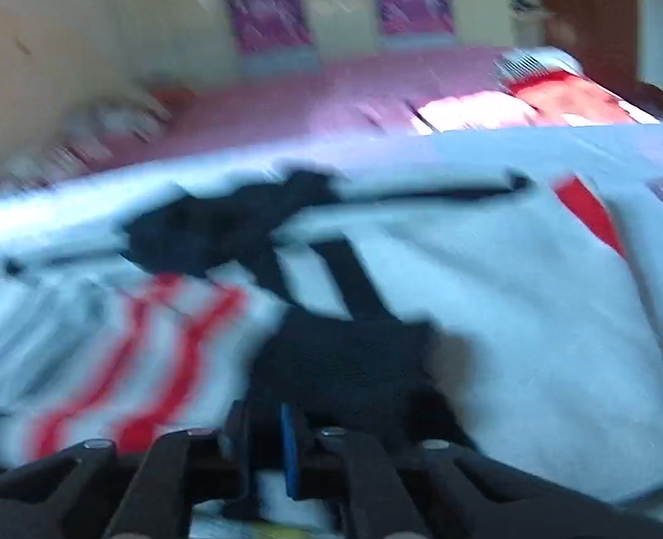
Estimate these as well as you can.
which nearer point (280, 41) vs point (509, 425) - point (509, 425)
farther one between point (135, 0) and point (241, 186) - point (135, 0)
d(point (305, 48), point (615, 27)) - 215 cm
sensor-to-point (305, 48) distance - 226 cm
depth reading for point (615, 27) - 245 cm
